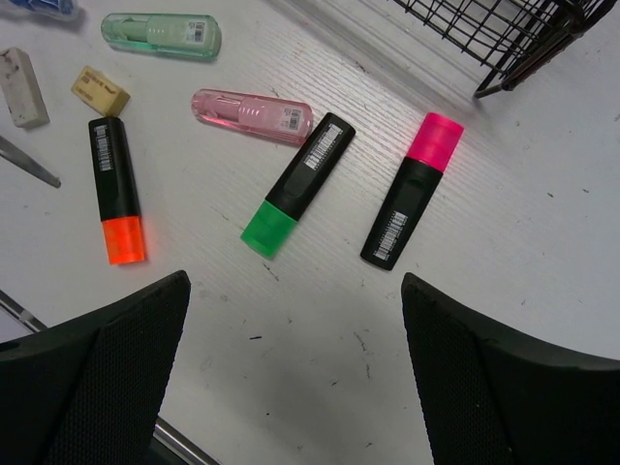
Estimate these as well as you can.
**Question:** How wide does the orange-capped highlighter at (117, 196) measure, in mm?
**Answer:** 27mm

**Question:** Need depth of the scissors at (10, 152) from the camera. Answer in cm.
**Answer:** 28.8cm

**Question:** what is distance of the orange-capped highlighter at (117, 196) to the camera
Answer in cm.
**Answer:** 26.7cm

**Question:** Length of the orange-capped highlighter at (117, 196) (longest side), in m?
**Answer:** 0.105m

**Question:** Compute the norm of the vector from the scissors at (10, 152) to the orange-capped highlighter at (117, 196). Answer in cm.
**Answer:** 10.3cm

